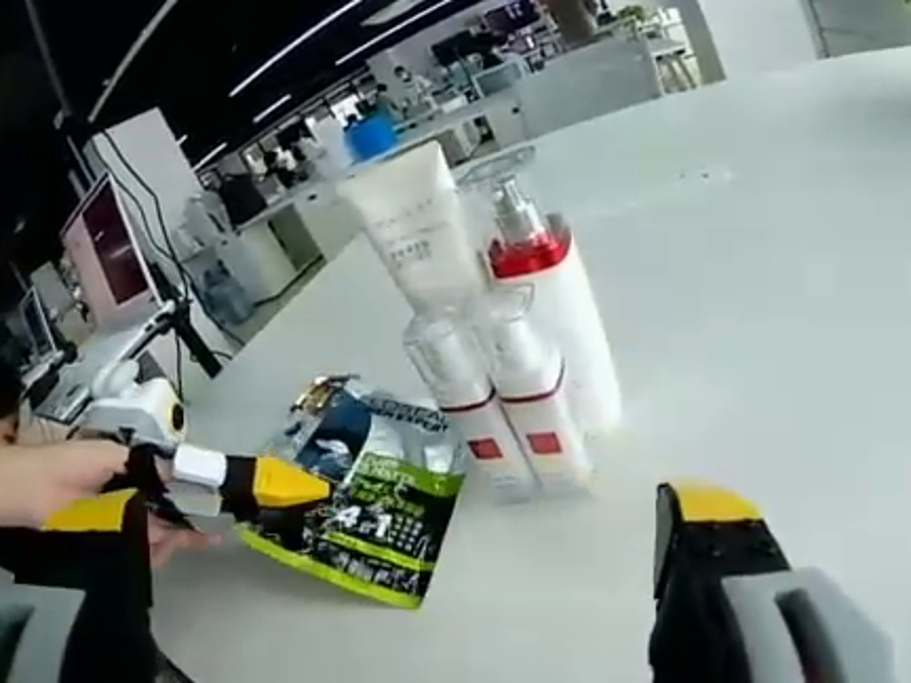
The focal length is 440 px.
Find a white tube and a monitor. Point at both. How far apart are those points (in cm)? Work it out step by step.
White tube: at (405, 197), depth ~ 21.2 cm
Monitor: at (110, 266), depth ~ 65.9 cm
Offset across the image ~ 50.9 cm
Depth offset = 65.9 - 21.2 = 44.7 cm
Straight-line distance = sqrt(offset across the image**2 + depth offset**2) = sqrt(50.9**2 + 44.7**2) = 67.7 cm
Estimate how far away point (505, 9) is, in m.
4.047
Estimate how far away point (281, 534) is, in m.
0.247
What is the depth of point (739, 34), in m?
1.566
